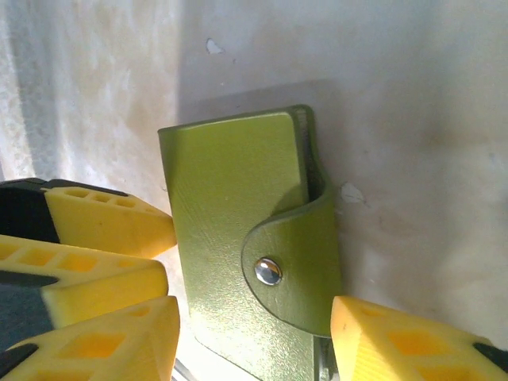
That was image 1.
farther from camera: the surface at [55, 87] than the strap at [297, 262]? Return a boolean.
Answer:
true
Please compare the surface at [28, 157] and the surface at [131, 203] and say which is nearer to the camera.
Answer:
surface at [131, 203]
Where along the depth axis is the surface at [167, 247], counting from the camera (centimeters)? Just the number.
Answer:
16.1
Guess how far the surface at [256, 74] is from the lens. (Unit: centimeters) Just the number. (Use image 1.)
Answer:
11.6
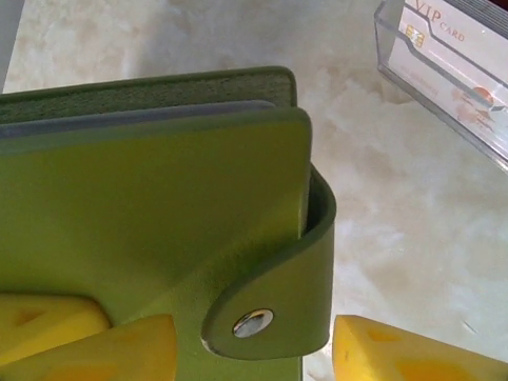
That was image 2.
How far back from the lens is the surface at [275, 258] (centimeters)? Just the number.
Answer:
8.8
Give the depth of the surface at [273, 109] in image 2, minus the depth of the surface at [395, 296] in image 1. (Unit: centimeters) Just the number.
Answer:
-2.8
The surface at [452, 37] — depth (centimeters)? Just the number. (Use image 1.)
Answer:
7.3
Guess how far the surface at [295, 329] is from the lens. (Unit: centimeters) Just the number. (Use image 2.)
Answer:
10.2
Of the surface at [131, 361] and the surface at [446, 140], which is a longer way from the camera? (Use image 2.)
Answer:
surface at [446, 140]
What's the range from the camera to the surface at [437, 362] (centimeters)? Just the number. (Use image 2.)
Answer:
7.2
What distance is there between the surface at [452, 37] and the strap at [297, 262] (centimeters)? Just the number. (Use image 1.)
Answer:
7.2
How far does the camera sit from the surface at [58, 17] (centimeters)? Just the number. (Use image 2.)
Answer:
47.1
